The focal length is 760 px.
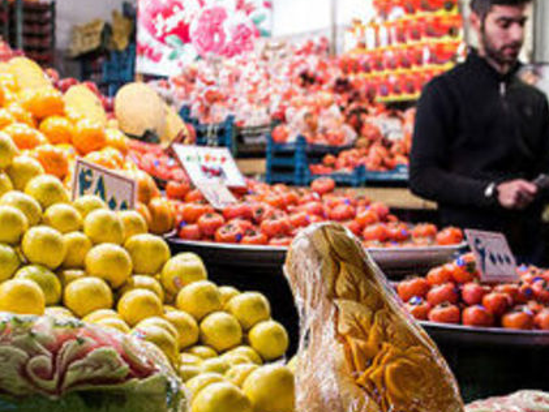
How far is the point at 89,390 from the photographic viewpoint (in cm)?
96

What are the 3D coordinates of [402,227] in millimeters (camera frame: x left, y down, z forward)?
(-543, 91, 3176)

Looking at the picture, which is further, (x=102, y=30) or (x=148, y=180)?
(x=102, y=30)

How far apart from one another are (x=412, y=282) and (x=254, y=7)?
5.29m

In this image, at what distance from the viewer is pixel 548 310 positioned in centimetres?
245

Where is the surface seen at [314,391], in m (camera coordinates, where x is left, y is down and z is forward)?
(-0.06, 0.26, 1.05)

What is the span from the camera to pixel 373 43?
6767 mm

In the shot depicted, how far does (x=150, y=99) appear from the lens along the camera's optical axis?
15.3 feet

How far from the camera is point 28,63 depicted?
3.86 meters

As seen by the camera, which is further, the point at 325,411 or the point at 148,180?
the point at 148,180

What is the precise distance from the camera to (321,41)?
770 cm

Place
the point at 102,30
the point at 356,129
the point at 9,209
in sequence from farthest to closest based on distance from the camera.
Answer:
the point at 102,30 > the point at 356,129 > the point at 9,209

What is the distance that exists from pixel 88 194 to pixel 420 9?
5.09 metres

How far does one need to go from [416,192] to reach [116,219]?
2052 mm

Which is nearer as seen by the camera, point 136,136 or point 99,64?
point 136,136

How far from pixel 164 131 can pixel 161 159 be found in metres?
1.15

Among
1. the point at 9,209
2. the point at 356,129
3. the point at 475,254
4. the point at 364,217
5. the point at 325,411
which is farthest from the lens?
the point at 356,129

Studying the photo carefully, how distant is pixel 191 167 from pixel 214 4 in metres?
3.63

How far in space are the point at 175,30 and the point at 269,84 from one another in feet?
2.96

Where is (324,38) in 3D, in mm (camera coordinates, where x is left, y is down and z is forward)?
(-519, -1732, 7862)

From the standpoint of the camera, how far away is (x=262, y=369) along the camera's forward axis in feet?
4.18

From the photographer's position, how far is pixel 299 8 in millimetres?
8589

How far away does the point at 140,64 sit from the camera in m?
6.17
